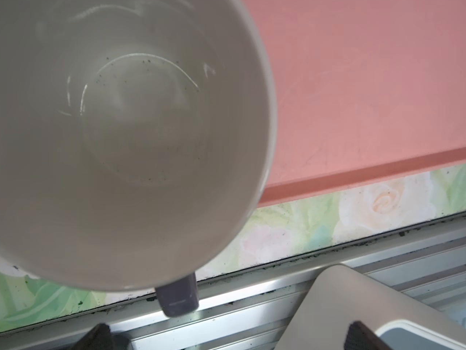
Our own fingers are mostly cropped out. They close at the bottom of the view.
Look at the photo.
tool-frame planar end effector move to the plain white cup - left: 7.1 centimeters, then up: 7.1 centimeters
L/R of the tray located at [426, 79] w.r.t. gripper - right
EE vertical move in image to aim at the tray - up
